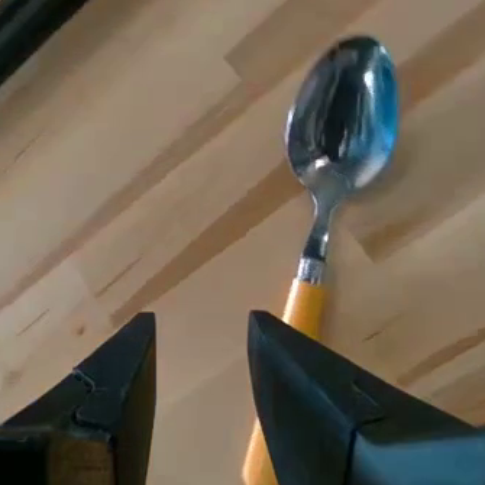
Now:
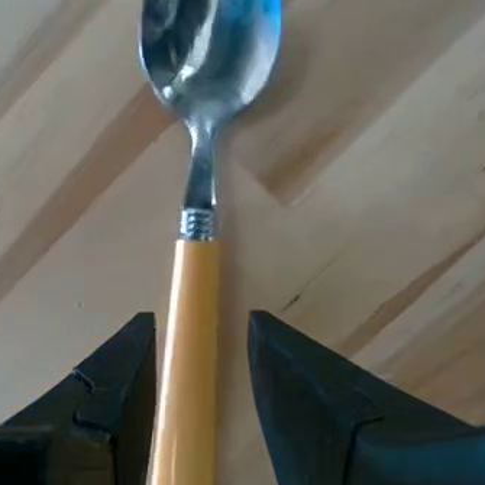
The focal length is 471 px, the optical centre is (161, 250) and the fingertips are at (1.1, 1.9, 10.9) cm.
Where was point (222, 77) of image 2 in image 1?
[342, 163]
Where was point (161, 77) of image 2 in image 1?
[297, 157]
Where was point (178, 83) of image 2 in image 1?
[310, 163]
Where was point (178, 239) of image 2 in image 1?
[295, 279]
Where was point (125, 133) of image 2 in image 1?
[264, 195]
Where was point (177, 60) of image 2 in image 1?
[313, 145]
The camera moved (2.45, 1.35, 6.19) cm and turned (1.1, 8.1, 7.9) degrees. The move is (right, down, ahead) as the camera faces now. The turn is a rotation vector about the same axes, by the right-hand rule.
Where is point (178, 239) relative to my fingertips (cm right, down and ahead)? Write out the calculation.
Match in image 1: (295, 279)
Lens distortion: small
Corrected for the turn = (295, 279) rotated by (-1.1, -8.1, -7.9) degrees = (229, 273)
Shift in x = 229 - 178 = 51 px
Pixels from centre = 229 - 161 = 68 px
Depth = (focal length · move right - pixels from centre · move ahead) / shift = (471 · 2.45 - 68 · 6.19) / 51 = (1153.95 - 420.92) / 51 = 733.03 / 51 = 14.4 cm
Right of the camera = (x - centre x) · depth / focal length = (178 - 161) · 14.4 / 471 = 0.5 cm
Down from the camera = (y - centre y) · depth / focal length = (239 - 250) · 14.4 / 471 = -0.3 cm
Offset = (right, down, depth) - fingertips = (0.5, -0.3, 14.4) - (1.1, 1.9, 10.9) = (-0.6, -2.2, 3.5) cm
Between the fingers? no
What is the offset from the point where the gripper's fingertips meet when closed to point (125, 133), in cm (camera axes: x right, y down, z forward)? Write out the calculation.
Match in image 1: (264, 195)
Lens distortion: small
Corrected for the turn = (264, 195) rotated by (-1.1, -8.1, -7.9) degrees = (188, 196)
Shift in x = 188 - 125 = 63 px
Pixels from centre = 188 - 161 = 27 px
Depth = (focal length · move right - pixels from centre · move ahead) / shift = (471 · 2.45 - 27 · 6.19) / 63 = (1153.95 - 167.13) / 63 = 986.82 / 63 = 15.7 cm
Right of the camera = (x - centre x) · depth / focal length = (125 - 161) · 15.7 / 471 = -1.2 cm
Down from the camera = (y - centre y) · depth / focal length = (133 - 250) · 15.7 / 471 = -3.9 cm
Offset = (right, down, depth) - fingertips = (-1.2, -3.9, 15.7) - (1.1, 1.9, 10.9) = (-2.3, -5.8, 4.8) cm
Between the fingers? no
